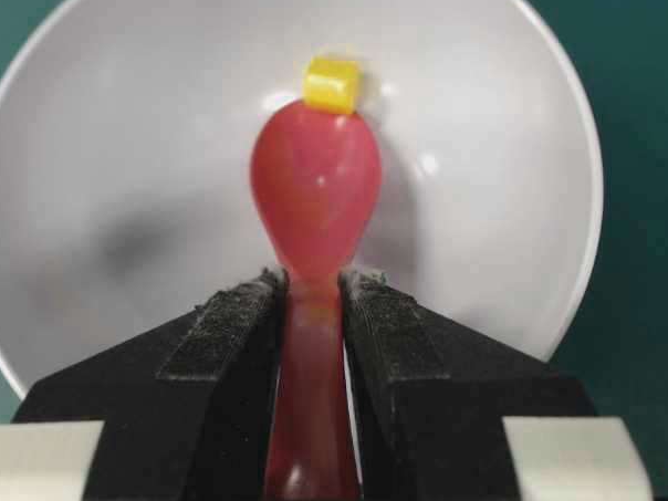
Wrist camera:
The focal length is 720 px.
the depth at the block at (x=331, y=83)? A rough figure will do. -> Roughly 20 cm
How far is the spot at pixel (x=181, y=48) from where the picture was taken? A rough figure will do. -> Roughly 21 cm
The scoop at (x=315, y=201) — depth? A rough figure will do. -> Roughly 19 cm
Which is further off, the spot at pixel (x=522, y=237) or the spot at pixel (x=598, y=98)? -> The spot at pixel (x=598, y=98)
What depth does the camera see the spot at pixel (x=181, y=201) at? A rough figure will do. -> Roughly 23 cm
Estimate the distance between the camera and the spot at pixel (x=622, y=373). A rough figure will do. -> Roughly 22 cm
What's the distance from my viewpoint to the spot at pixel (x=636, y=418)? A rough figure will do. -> Roughly 21 cm
